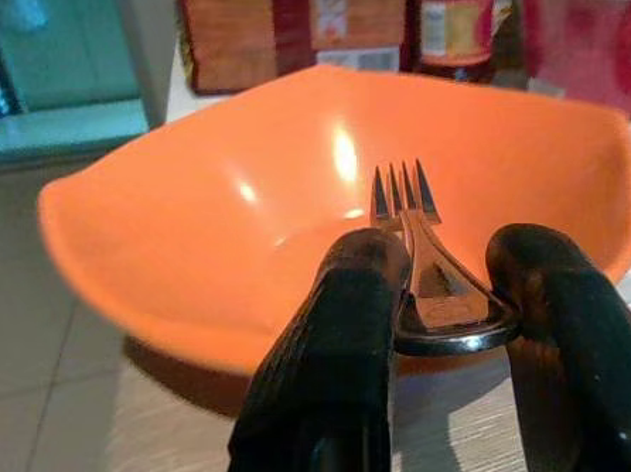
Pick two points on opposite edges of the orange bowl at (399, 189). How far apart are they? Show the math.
Real size ≈ 19.1 cm
Edge pixels: (63, 276), (628, 130)
Size in pixels = √((628 - 63)² + (276 - 130)²) = 584 px
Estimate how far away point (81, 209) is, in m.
0.181
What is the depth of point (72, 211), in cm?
17.9
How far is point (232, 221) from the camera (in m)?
0.229
